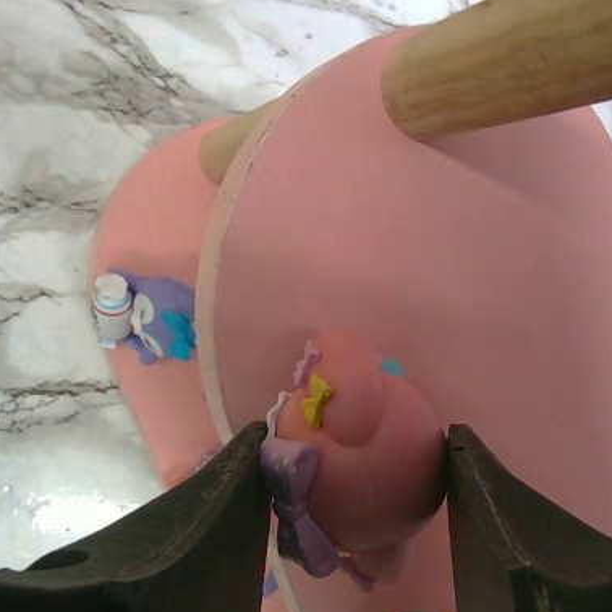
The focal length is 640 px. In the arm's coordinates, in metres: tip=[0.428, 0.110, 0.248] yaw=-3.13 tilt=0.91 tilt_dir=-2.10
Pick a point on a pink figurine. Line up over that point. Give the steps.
Pink figurine: at (352, 454)
Going straight down, the gripper lands at: (360, 437)
Error right in the image ≈ -0.009 m
Error up in the image ≈ 0.001 m
Image right, in the arm's axes = (cos(yaw), sin(yaw)) = (cos(-3.13), sin(-3.13)) = (-1.000, -0.012)
Image up, in the arm's axes = (-sin(yaw), cos(yaw)) = (0.012, -1.000)
Move = error right · image right + error up · image up = -0.009 · (-1.000, -0.012) + 0.001 · (0.012, -1.000) = (0.009, -0.001) m
Target = tip + move = (0.428, 0.110) + (0.009, -0.001) = (0.437, 0.109) m
Length of the move = √(0.009² + (-0.001)²) = 0.009 m
Already lined up (within 0.02 m)? 0.009 < 0.02, so yes
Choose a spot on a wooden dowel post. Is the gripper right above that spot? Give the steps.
Wooden dowel post: at (588, 33)
Going straight down, the gripper lands at: (360, 437)
Error right in the image ≈ 0.033 m
Error up in the image ≈ 0.086 m
Image right, in the arm's axes = (cos(yaw), sin(yaw)) = (cos(-3.13), sin(-3.13)) = (-1.000, -0.012)
Image up, in the arm's axes = (-sin(yaw), cos(yaw)) = (0.012, -1.000)
Move = error right · image right + error up · image up = 0.033 · (-1.000, -0.012) + 0.086 · (0.012, -1.000) = (-0.032, -0.086) m
Target = tip + move = (0.428, 0.110) + (-0.032, -0.086) = (0.396, 0.024) m
Length of the move = √((-0.032)² + (-0.086)²) = 0.092 m
Lined up (within 0.02 m)? 0.092 ≥ 0.02, so no
